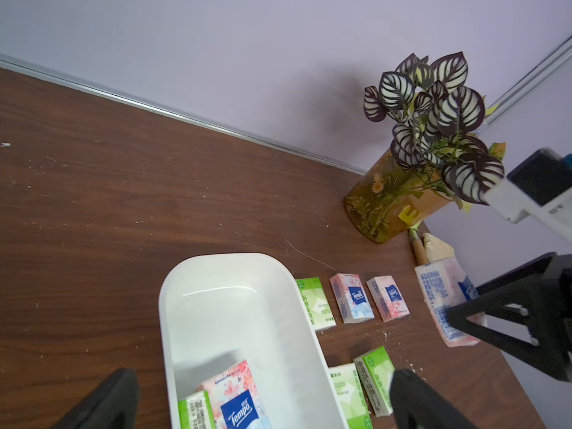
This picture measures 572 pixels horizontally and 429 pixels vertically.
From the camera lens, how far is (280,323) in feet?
1.056

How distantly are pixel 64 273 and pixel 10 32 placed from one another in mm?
332

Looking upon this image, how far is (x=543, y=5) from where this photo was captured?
21.27 inches

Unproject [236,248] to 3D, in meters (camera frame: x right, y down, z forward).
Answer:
(-0.074, 0.049, 0.372)

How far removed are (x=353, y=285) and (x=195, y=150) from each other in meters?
0.345

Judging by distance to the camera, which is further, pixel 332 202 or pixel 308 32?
pixel 332 202

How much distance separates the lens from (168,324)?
0.268m

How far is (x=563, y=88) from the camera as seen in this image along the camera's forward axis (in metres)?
0.637

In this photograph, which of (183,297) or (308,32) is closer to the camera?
(183,297)

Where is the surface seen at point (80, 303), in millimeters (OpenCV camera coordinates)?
(-207, 84, 236)

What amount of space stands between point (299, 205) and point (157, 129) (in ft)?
0.929

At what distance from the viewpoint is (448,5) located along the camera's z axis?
0.480 m

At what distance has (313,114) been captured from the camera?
566 mm

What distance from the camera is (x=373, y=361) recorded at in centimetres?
36.2

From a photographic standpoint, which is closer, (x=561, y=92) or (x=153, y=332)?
(x=153, y=332)

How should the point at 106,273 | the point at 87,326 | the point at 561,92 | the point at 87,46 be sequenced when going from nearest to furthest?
1. the point at 87,326
2. the point at 106,273
3. the point at 87,46
4. the point at 561,92

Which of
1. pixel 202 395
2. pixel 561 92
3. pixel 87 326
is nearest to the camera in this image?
pixel 202 395

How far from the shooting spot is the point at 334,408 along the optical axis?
259 millimetres

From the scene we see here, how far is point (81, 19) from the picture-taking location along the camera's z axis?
0.345m

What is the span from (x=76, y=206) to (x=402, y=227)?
55.2 cm

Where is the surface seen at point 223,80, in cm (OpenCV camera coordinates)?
(-11.4, -22.2, 45.7)

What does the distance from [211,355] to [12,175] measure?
294mm

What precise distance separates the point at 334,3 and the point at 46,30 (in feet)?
1.374
